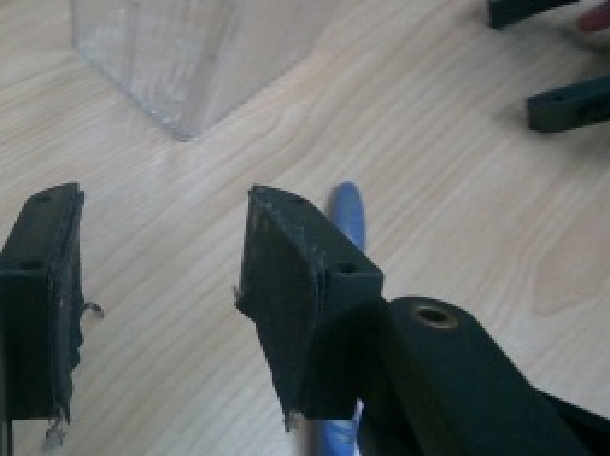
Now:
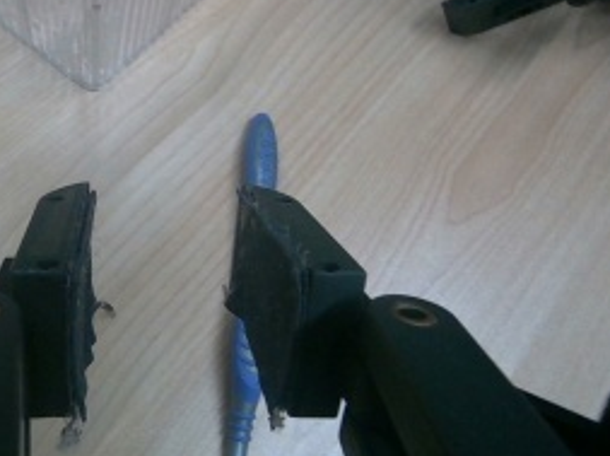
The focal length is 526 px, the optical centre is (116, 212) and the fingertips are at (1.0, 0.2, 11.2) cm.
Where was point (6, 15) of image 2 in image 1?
[106, 61]
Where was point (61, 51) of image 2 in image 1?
[158, 101]
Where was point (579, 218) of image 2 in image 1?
out of view
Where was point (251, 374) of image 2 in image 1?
[341, 442]
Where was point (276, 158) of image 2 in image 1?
[363, 226]
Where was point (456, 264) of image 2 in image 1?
[546, 356]
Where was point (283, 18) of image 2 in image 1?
[367, 96]
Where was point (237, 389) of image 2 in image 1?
out of view
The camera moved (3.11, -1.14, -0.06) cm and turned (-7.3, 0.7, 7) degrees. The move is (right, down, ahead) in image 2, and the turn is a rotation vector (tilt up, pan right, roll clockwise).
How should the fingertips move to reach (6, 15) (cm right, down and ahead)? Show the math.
Same point in image 1: (106, 61)
Lens distortion: small
Without the rotation = (106, 61) rotated by (7.3, -0.7, -7) degrees = (76, -12)
Disparity in x = 76 - 6 = 70 px
Pixels from centre = 76 - 116 = -40 px
Depth = (focal length * move right - pixels from centre * move ahead) / disparity = (526 * 3.11 - (-40) * (-0.06)) / 70 = (1635.86 - 2.4) / 70 = 1633.46 / 70 = 23.3 cm
Right of the camera = (x - centre x) * depth / focal length = (6 - 116) * 23.3 / 526 = -4.9 cm
Down from the camera = (y - centre y) * depth / focal length = (15 - 212) * 23.3 / 526 = -8.7 cm
Offset = (right, down, depth) - fingertips = (-4.9, -8.7, 23.3) - (1.0, 0.2, 11.2) = (-5.9, -8.9, 12.1) cm
Between the fingers? no
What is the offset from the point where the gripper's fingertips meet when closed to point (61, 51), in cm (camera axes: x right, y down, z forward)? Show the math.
Same point in image 1: (158, 101)
Lens distortion: small
Without the rotation = (158, 101) rotated by (7.3, -0.7, -7) degrees = (134, 25)
Disparity in x = 134 - 61 = 73 px
Pixels from centre = 134 - 116 = 18 px
Depth = (focal length * move right - pixels from centre * move ahead) / disparity = (526 * 3.11 - 18 * (-0.06)) / 73 = (1635.86 - (-1.08)) / 73 = 1636.94 / 73 = 22.4 cm
Right of the camera = (x - centre x) * depth / focal length = (61 - 116) * 22.4 / 526 = -2.3 cm
Down from the camera = (y - centre y) * depth / focal length = (51 - 212) * 22.4 / 526 = -6.9 cm
Offset = (right, down, depth) - fingertips = (-2.3, -6.9, 22.4) - (1.0, 0.2, 11.2) = (-3.3, -7.1, 11.2) cm
Between the fingers? no
